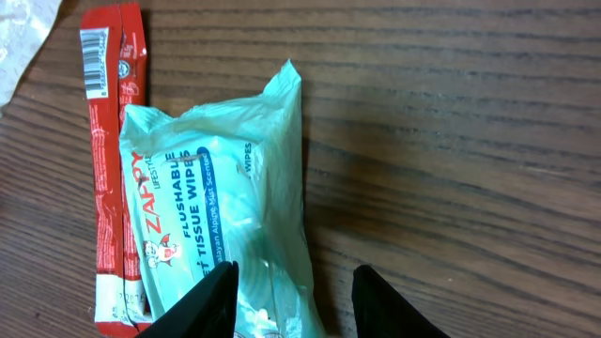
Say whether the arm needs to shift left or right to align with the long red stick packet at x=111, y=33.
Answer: The answer is left.
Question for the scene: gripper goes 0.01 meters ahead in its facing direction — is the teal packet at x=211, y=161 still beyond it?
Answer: yes
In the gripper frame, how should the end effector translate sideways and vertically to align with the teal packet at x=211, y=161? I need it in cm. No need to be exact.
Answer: The gripper should go 3 centimeters to the left and 3 centimeters up.
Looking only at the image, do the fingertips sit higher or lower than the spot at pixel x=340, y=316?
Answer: In the image, the fingertips appear higher than the spot at pixel x=340, y=316.
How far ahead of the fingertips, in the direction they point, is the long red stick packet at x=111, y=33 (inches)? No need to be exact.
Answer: 3 inches.
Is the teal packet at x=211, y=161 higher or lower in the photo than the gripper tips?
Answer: In the photo, the teal packet at x=211, y=161 appears higher than the gripper tips.
